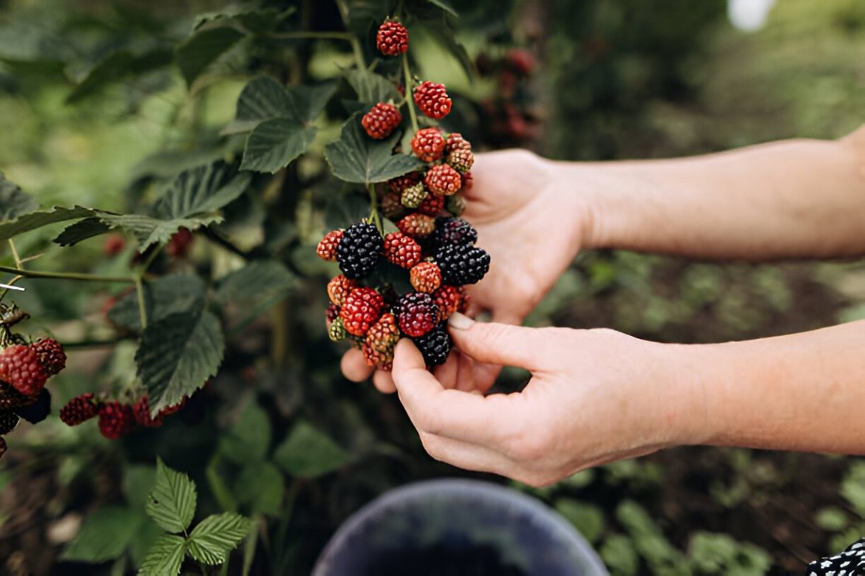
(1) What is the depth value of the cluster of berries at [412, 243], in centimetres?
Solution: 26.8
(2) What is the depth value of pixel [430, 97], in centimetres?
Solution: 27.5
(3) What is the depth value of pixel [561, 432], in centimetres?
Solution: 26.0
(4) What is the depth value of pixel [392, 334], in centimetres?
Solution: 27.2
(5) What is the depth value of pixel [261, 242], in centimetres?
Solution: 35.0
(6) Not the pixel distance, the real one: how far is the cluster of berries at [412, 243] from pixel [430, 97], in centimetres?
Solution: 6.8
